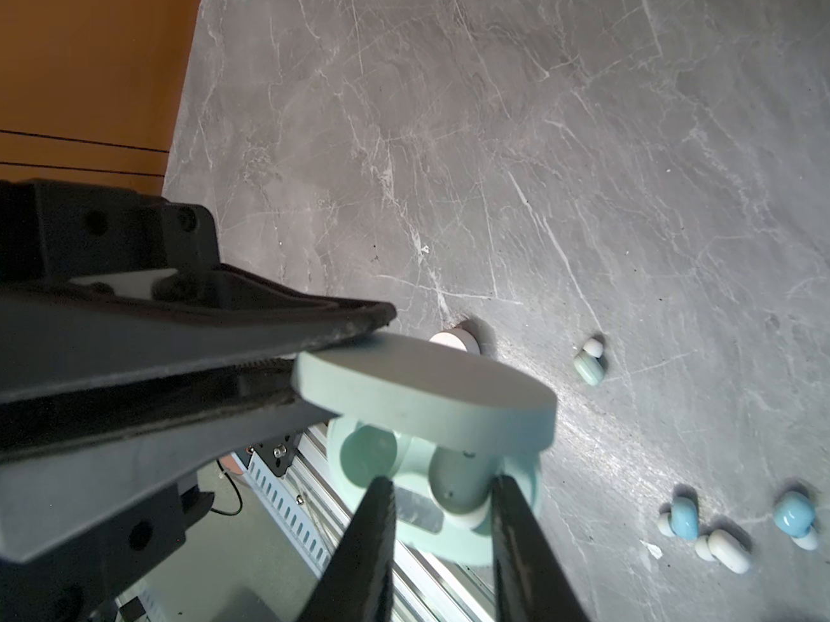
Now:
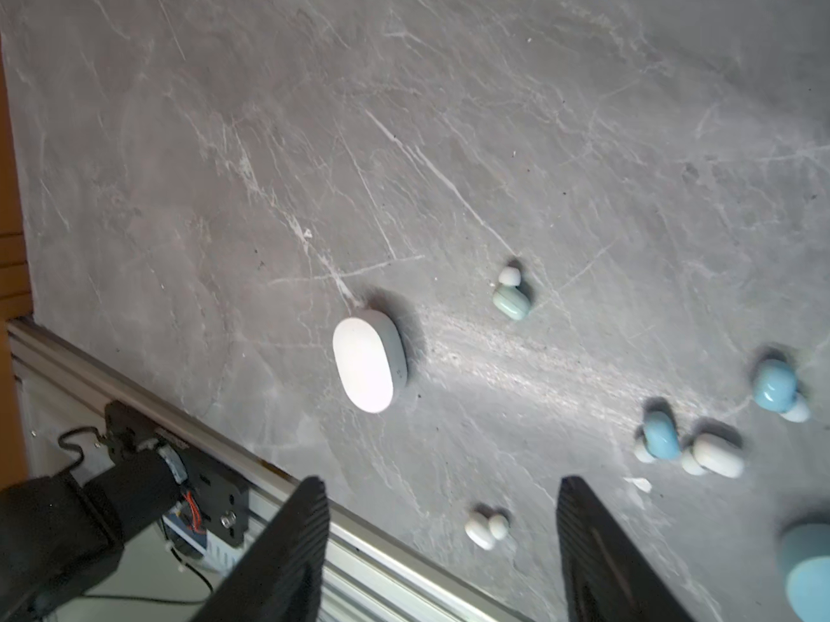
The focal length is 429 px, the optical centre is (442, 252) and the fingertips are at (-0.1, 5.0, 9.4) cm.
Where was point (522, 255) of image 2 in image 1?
[608, 334]
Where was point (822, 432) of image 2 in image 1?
[822, 564]
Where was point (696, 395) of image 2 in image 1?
[724, 497]
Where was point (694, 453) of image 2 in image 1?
[709, 542]
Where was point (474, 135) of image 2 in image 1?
[597, 226]
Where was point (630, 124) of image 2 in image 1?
[733, 267]
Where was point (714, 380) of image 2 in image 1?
[743, 491]
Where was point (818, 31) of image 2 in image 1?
out of view
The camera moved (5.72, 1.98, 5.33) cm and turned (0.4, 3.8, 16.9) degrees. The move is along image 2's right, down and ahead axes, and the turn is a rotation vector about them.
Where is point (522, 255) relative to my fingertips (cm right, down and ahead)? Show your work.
In image 1: (608, 334)
Lens distortion: small
With the camera's turn undone = (608, 334) rotated by (-0.4, -3.8, -16.9) degrees = (593, 289)
Parallax in x = 593 − 522 = 71 px
Pixels from centre = 593 − 442 = 151 px
Depth = (focal length × move right − pixels from centre × move ahead) / parallax = (429 × 5.72 − 151 × 5.33) / 71 = (2453.88 − 804.83) / 71 = 1649.05 / 71 = 23.2 cm
Right of the camera = (x − centre x) × depth / focal length = (522 − 442) × 23.2 / 429 = 4.3 cm
Down from the camera = (y − centre y) × depth / focal length = (255 − 252) × 23.2 / 429 = 0.2 cm
From the fingertips = (right, down, depth) − fingertips = (4.3, 0.2, 23.2) − (-0.1, 5.0, 9.4) = (4.4, -4.8, 13.8) cm
Is that point where the fingertips would close? no
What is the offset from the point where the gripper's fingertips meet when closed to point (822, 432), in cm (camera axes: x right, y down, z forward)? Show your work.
In image 1: (822, 564)
Lens distortion: small, but non-square pixels can throw off triangulation
Depth by eye ≈ 19.3 cm
Right of the camera ≈ 17.1 cm
Down from the camera ≈ 7.6 cm
From the fingertips = (right, down, depth) − fingertips = (17.1, 7.6, 19.3) − (-0.1, 5.0, 9.4) = (17.2, 2.6, 9.9) cm
Is that point where the fingertips would close? no
